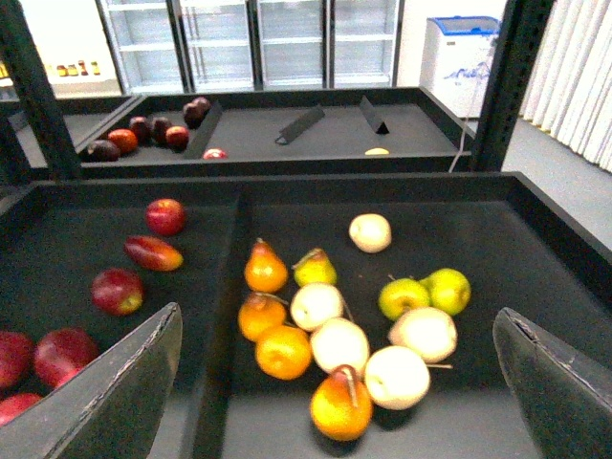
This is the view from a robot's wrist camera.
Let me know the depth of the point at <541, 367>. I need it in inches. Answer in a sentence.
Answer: The z-distance from the camera to the point at <541, 367> is 3.2in.
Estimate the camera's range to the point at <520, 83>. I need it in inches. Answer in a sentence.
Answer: The estimated depth of the point at <520, 83> from the camera is 34.2in.
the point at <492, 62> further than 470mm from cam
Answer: Yes
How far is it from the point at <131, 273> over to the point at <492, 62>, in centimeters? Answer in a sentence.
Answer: Measured point to point, the point at <131, 273> and the point at <492, 62> are 90.6cm apart.
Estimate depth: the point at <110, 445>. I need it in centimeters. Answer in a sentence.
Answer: From where the picture was taken, the point at <110, 445> is about 7.0cm away.
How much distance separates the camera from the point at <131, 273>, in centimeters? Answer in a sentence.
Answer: The distance from the camera to the point at <131, 273> is 67.8cm.
